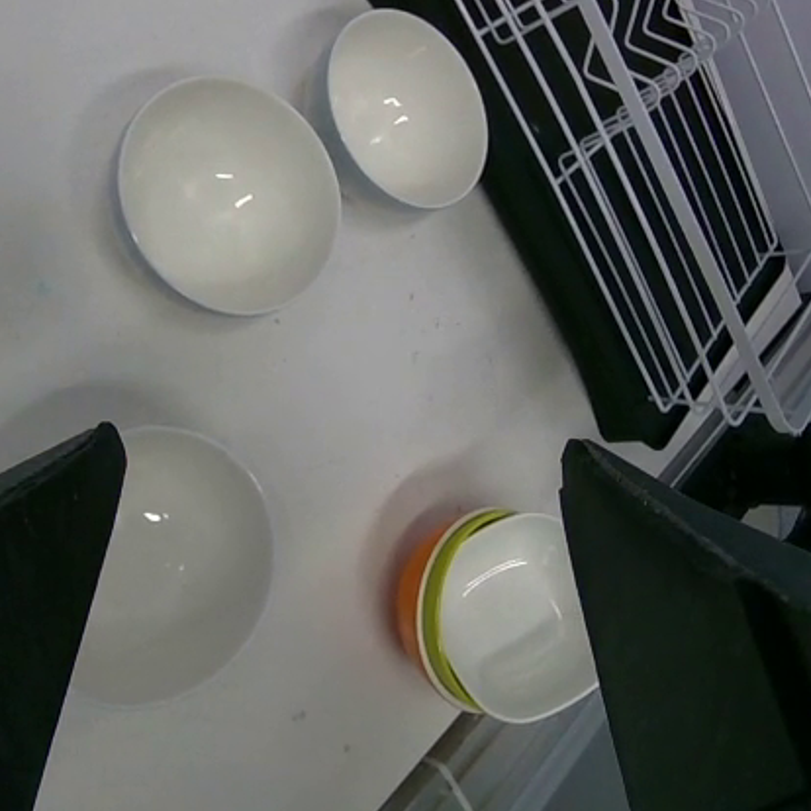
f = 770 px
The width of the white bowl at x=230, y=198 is 4.5 inches.
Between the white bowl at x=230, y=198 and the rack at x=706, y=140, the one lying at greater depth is the rack.
